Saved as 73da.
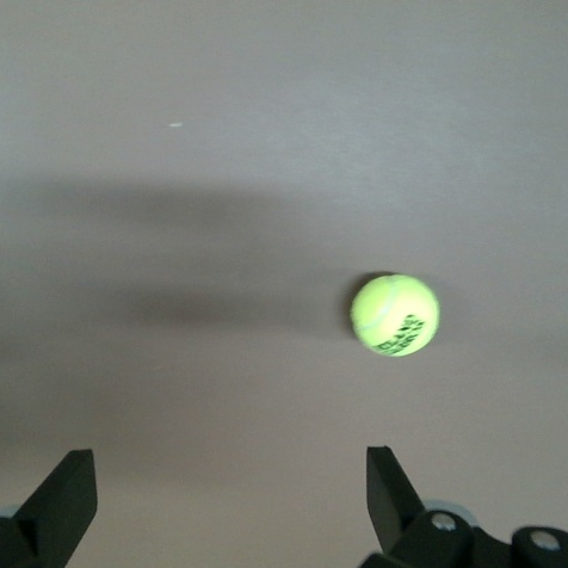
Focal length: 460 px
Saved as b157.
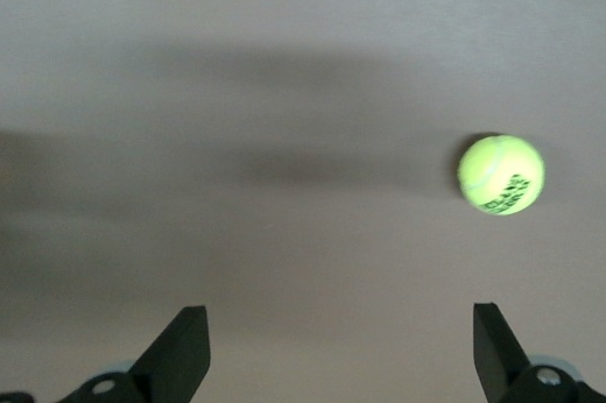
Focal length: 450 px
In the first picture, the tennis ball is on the right.
